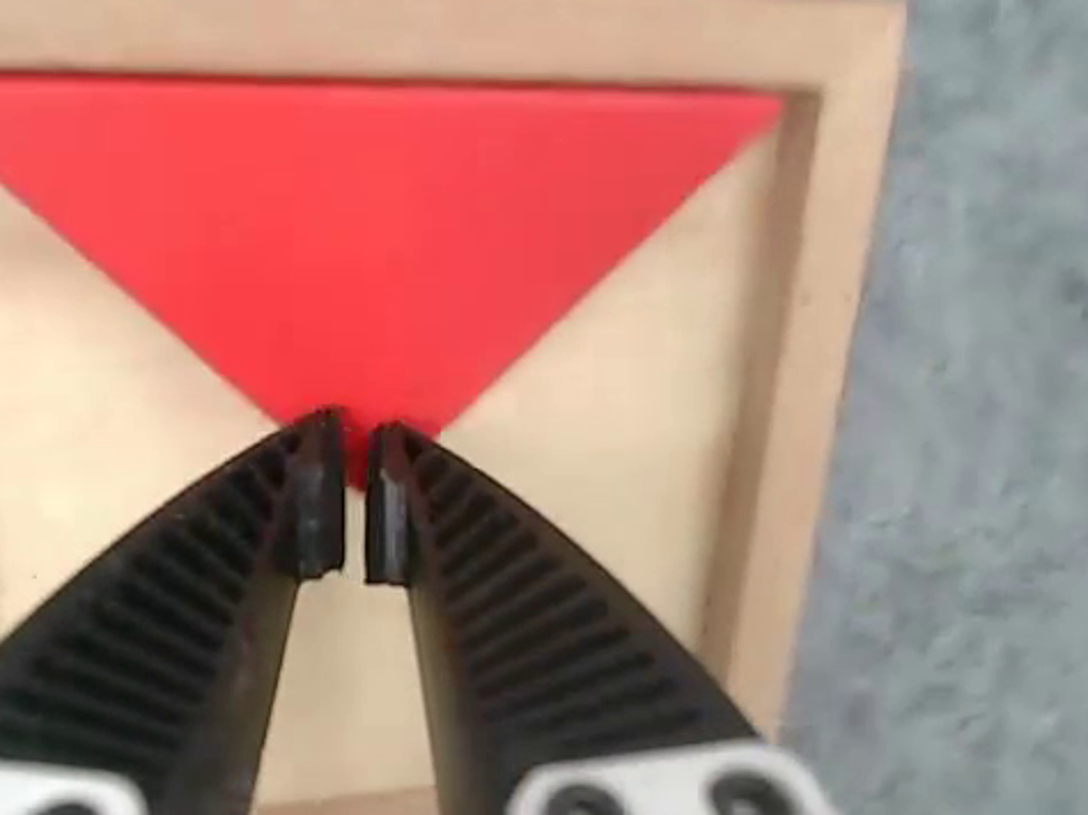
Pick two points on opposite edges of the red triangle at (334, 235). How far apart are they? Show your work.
Real size ~ 4.0 cm
Edges: (331, 402), (338, 83)
Apparent size = sqrt((338 - 331)**2 + (402 - 83)**2) = 319 px
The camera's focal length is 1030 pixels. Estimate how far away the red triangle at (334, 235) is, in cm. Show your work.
Distance = focal length * real size / apparent size = 1030 * 4.0 / 319 = 12.9 cm
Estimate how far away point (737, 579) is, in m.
0.152
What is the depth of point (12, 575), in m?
0.129
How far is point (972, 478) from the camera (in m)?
0.163
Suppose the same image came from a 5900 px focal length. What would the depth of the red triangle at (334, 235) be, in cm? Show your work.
Distance = focal length * real size / apparent size = 5900 * 4.0 / 319 = 74.0 cm
